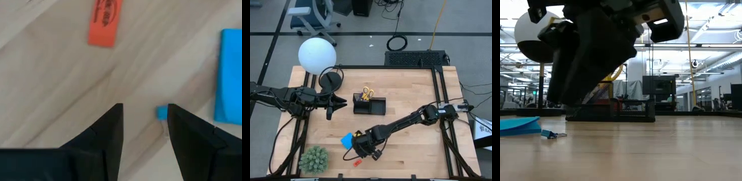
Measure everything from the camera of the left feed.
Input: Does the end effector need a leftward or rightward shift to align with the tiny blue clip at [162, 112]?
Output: Right
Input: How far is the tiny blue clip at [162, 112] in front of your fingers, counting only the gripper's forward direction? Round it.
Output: 3 centimeters
